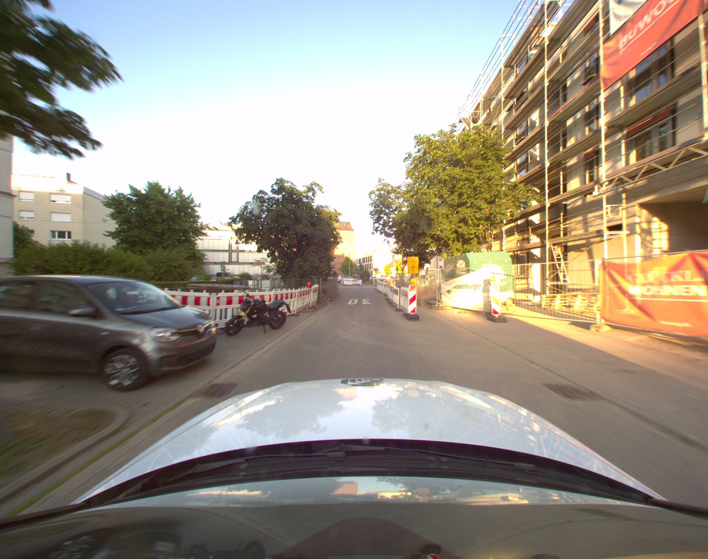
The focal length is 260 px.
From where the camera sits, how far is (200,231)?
3047 cm

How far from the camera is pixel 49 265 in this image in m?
10.3

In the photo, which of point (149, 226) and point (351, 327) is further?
point (149, 226)

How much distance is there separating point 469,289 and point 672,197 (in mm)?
7378

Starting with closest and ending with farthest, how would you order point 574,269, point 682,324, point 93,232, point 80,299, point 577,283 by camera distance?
point 80,299, point 682,324, point 577,283, point 574,269, point 93,232

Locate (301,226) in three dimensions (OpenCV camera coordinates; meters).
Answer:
(-3.39, -3.01, 15.56)

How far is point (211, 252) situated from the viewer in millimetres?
79053

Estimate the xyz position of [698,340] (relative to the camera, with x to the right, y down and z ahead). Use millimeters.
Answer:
(7620, 1386, 5945)

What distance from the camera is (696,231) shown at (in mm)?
10031

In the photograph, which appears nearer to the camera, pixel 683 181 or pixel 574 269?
pixel 683 181

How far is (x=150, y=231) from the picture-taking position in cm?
2550

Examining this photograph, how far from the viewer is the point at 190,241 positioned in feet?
93.7

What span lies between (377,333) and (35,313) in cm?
621

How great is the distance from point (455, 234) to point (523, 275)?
242 inches

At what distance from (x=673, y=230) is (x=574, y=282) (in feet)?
11.6

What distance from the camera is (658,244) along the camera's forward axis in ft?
33.1

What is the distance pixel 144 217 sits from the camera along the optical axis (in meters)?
25.5

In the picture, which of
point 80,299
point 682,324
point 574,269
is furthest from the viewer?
point 574,269

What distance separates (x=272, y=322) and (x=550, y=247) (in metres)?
16.8

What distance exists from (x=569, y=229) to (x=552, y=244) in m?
1.36

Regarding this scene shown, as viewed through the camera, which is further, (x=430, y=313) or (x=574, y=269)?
(x=574, y=269)

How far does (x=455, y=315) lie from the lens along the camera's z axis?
10.9m

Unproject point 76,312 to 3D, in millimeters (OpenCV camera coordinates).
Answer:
(-3890, 464, 3648)
